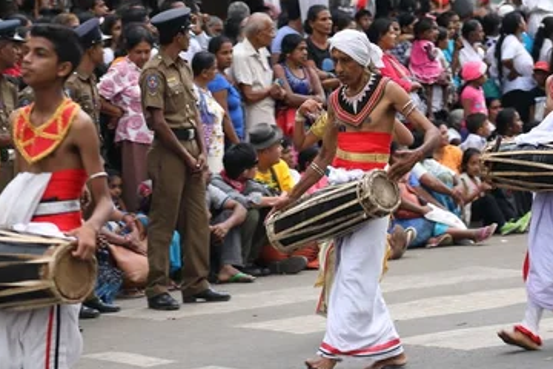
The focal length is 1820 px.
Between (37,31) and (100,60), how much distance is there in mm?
5287

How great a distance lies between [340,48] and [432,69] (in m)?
8.67

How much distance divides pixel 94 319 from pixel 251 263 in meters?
2.47

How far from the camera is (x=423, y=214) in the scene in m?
16.8

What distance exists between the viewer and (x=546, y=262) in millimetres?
11252

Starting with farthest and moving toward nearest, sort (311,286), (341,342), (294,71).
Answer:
1. (294,71)
2. (311,286)
3. (341,342)

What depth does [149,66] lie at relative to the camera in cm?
1345

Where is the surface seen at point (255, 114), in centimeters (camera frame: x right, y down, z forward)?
(-19, -65, 1688)

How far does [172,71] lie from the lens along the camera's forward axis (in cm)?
1352

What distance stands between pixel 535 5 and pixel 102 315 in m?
11.8

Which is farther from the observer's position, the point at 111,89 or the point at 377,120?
the point at 111,89

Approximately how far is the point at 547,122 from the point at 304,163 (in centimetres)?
517

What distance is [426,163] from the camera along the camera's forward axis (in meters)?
17.4

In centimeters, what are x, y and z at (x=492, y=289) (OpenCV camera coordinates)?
(167, 81, 1402)

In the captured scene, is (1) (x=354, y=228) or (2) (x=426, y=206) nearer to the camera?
(1) (x=354, y=228)

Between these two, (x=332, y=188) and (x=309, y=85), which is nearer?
(x=332, y=188)

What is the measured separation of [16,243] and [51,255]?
0.22 meters

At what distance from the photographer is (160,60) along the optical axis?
1350cm

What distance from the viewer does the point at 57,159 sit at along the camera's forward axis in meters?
8.12

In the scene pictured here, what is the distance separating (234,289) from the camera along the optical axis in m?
14.7

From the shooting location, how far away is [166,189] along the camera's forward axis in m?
13.6

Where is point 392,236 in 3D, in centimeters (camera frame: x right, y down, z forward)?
(103, 46, 1614)

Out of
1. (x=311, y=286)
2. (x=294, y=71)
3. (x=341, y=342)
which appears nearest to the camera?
(x=341, y=342)
